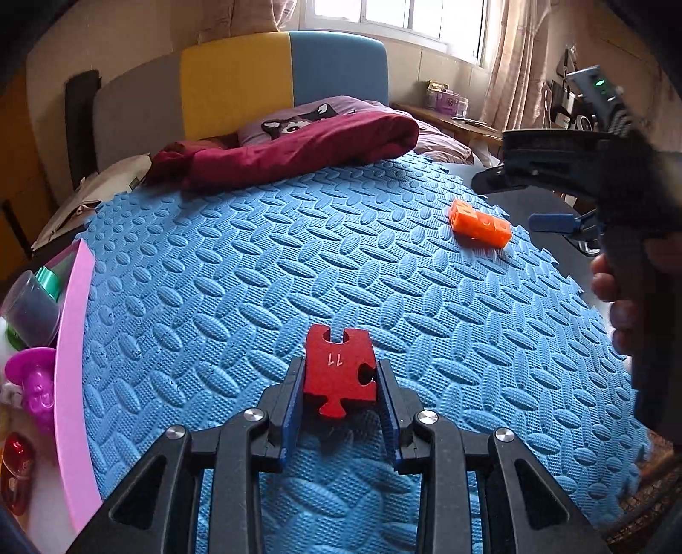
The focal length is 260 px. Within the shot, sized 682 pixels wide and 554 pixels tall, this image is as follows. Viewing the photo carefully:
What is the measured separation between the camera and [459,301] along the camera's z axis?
16.9cm

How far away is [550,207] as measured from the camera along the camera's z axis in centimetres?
40.7

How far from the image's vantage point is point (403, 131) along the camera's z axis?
29.3 centimetres

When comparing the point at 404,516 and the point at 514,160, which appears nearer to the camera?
the point at 404,516

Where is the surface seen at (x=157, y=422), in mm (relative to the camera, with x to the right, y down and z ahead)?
(-94, 65, 101)

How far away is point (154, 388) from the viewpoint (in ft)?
0.37

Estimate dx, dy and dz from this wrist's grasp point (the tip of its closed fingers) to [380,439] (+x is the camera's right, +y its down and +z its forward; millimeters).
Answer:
(19, 31, -22)

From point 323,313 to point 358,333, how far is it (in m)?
0.03

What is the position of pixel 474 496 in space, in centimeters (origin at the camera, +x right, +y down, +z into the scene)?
(6.5, 9.6, 8.6)

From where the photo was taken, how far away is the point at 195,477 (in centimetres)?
5.9

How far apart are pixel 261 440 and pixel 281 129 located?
0.73 m

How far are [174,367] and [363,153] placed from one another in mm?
317

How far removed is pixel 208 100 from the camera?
588mm

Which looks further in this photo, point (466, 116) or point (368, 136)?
point (466, 116)

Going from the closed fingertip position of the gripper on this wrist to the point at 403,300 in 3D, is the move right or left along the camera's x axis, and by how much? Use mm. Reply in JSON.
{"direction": "right", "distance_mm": 42}

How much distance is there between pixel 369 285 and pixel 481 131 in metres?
1.05

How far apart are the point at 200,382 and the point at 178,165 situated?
0.31 metres

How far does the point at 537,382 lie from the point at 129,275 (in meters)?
0.32

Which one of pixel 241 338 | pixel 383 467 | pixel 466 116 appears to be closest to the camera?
pixel 383 467

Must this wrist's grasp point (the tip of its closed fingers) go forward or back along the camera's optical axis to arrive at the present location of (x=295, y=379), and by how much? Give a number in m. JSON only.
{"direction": "back", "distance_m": 0.029}

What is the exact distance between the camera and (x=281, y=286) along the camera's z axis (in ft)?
0.55

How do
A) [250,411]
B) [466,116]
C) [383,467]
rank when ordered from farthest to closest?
[466,116], [383,467], [250,411]

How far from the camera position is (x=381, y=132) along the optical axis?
0.933 feet

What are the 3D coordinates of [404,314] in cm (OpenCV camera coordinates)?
(4.1, 1.1, 15.9)

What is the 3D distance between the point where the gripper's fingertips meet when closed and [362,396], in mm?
26

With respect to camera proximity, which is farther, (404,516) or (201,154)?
(201,154)

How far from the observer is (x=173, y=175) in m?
0.29
